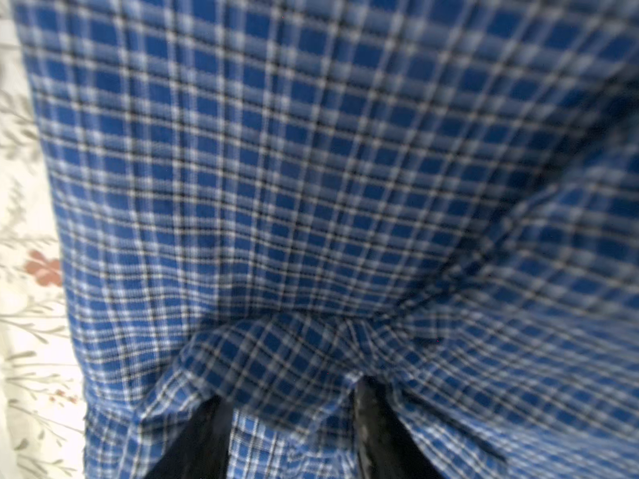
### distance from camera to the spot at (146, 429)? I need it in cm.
around 8.2 cm

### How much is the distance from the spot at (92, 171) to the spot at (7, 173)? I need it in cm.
around 3.5 cm

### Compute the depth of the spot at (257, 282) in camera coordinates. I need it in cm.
around 7.5 cm

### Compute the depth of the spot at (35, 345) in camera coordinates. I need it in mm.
around 91 mm

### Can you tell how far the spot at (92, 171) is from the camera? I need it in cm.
around 6.1 cm

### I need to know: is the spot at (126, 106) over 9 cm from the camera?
no

